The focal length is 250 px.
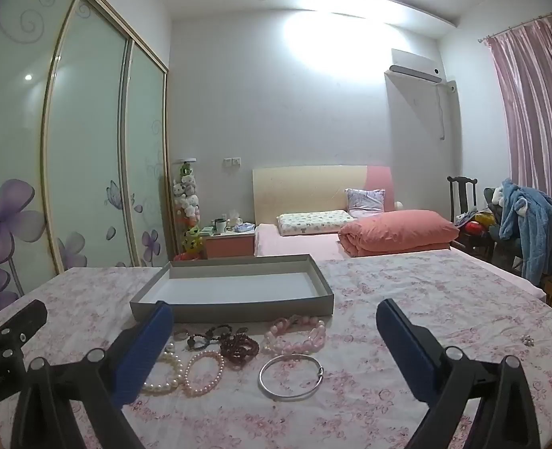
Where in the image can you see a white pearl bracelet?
[164,368]

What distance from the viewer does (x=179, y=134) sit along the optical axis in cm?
228.6

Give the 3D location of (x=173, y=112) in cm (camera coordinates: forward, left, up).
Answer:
(224.0, 107.1, 119.3)

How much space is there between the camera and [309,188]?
7.827ft

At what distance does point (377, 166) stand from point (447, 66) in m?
2.057

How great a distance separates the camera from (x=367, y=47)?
7.275ft

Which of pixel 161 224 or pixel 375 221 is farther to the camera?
pixel 161 224

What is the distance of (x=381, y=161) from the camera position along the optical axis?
245.4cm

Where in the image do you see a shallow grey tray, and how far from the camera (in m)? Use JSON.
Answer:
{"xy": [237, 308], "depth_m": 0.335}

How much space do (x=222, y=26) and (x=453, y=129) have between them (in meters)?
3.138

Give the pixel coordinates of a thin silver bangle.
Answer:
[290, 376]

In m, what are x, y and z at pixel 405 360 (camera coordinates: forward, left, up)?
(0.071, -0.048, -0.049)

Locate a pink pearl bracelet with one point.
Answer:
(202, 373)

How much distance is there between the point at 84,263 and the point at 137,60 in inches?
64.60

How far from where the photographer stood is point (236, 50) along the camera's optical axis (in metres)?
2.167

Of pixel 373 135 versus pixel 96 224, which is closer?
pixel 96 224

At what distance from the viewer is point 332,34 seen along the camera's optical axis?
2.174 m

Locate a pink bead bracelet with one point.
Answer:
[296,336]

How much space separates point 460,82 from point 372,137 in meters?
1.664

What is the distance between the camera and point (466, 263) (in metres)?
0.476

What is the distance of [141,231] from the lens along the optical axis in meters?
1.732

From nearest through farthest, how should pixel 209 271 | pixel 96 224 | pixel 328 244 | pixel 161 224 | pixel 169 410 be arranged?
1. pixel 169 410
2. pixel 209 271
3. pixel 96 224
4. pixel 328 244
5. pixel 161 224

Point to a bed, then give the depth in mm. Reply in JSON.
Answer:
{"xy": [310, 246], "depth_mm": 1734}
